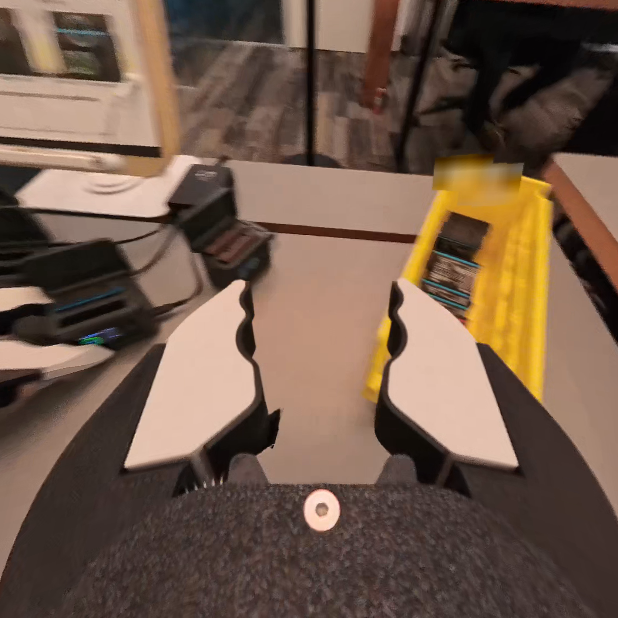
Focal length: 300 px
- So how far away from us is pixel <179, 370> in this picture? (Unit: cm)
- I'd say 8.3cm.
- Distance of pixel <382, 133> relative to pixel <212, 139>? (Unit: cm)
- They're about 116.1cm apart.
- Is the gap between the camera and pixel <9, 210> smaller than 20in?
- yes
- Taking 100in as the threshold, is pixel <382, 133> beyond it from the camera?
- no
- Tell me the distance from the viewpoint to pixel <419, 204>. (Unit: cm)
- Estimated at 45.9cm.
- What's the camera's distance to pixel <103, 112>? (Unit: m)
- Maybe 0.307m.
